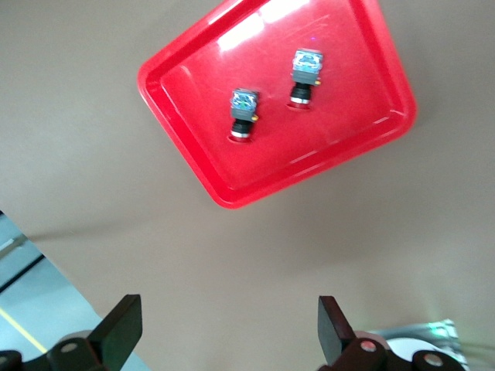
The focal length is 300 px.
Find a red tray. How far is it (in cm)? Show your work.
Position in the image: (243, 45)
Opposite edges: (168, 132), (390, 35)
Size in pixels = √((390 - 168)² + (132 - 35)²) = 242 px
Physical size ≈ 32.8 cm
Depth = focal length × physical size / size in pixels = 300 × 32.8 / 242 = 40.7 cm
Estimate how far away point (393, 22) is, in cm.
37.3
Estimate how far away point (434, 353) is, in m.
0.098
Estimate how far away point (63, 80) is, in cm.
48.8
